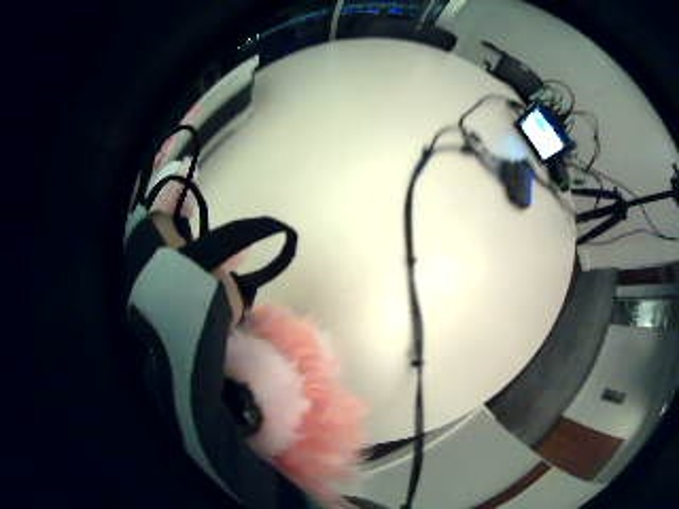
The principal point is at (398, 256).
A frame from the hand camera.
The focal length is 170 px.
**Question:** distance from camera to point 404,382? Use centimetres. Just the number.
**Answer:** 17.9

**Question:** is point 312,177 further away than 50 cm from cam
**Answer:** No

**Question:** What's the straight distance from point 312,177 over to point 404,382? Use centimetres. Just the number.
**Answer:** 29.3

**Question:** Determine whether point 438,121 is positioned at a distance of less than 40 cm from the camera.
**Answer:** Yes

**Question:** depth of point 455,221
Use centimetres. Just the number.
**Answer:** 21.6

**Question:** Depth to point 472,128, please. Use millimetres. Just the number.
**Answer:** 252

